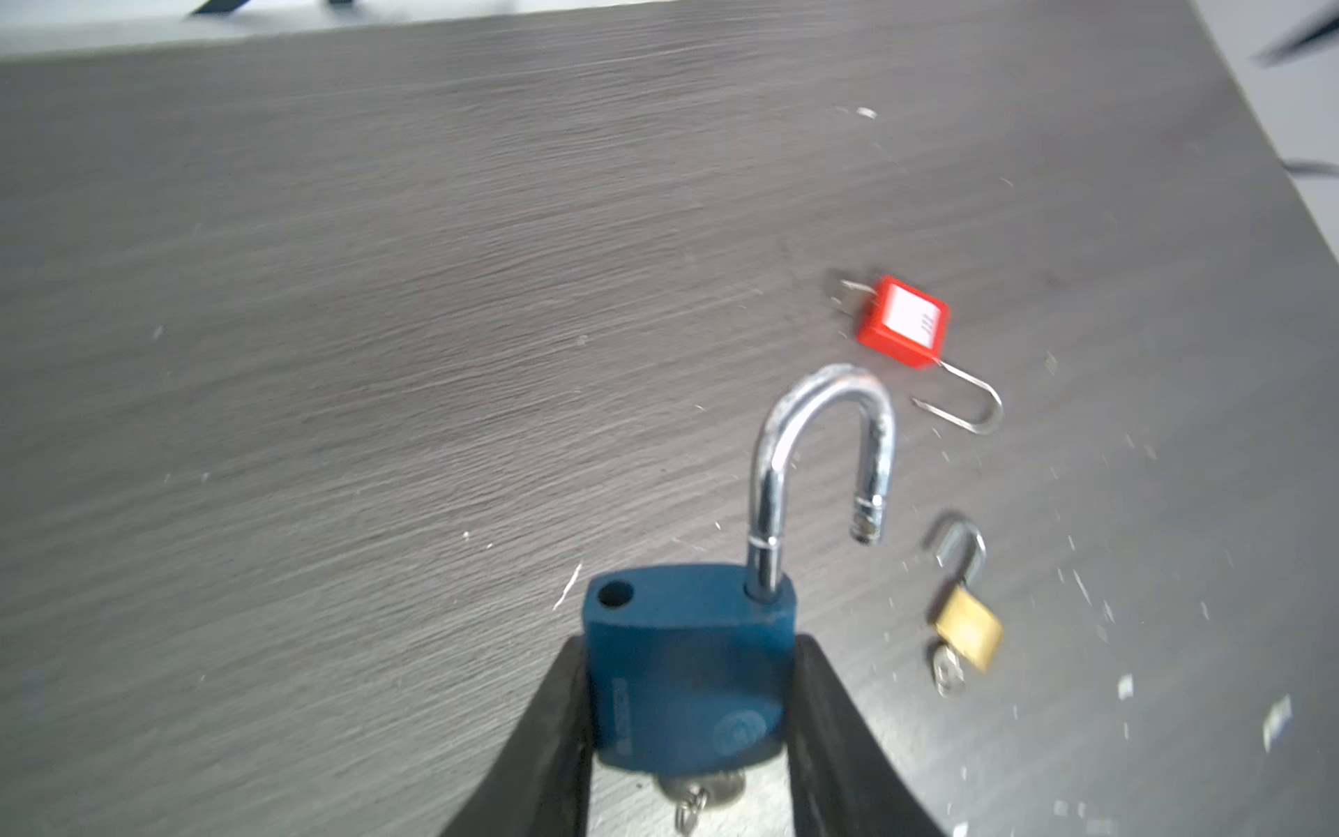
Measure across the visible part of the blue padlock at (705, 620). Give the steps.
True size ~ 7.5 cm
Opposite edges: (636, 770), (824, 367)
Size in pixels = sqrt((824 - 636)**2 + (770 - 367)**2) = 445 px
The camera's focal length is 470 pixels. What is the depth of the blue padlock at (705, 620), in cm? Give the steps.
Depth = focal length * true size / size in pixels = 470 * 7.5 / 445 = 7.9 cm
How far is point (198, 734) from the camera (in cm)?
20.2
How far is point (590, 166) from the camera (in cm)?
29.6
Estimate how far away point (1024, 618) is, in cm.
28.3
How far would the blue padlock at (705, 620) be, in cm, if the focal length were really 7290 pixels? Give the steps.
Depth = focal length * true size / size in pixels = 7290 * 7.5 / 445 = 122.9 cm
